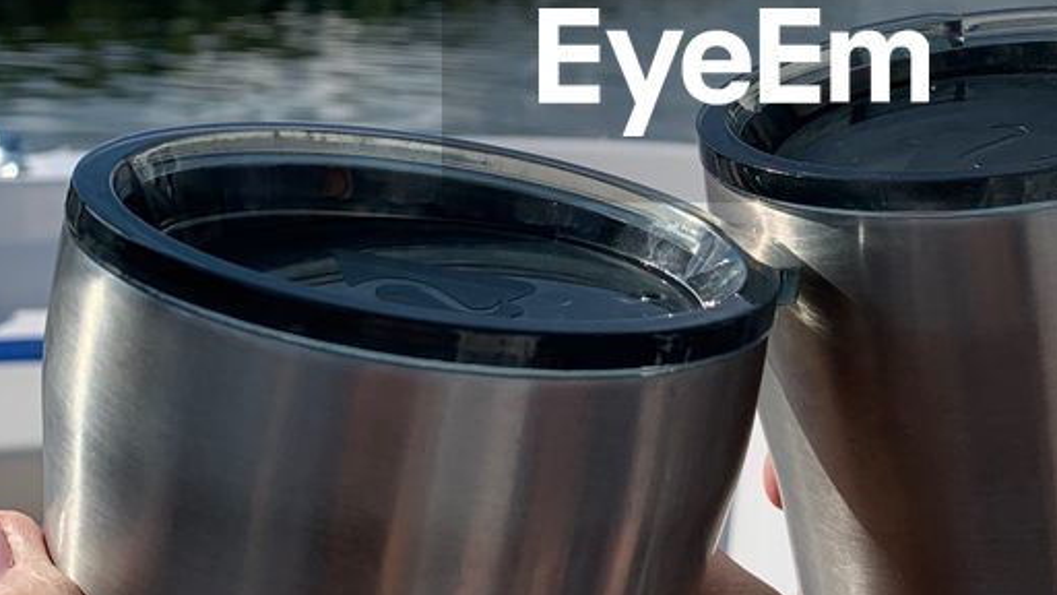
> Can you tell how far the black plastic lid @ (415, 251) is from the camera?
34.0 cm or so.
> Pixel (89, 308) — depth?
Roughly 31.0 cm.
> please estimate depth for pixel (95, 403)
It's roughly 31.0 cm from the lens.
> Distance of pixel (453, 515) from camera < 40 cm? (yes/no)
Yes
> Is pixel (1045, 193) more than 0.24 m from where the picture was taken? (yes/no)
Yes
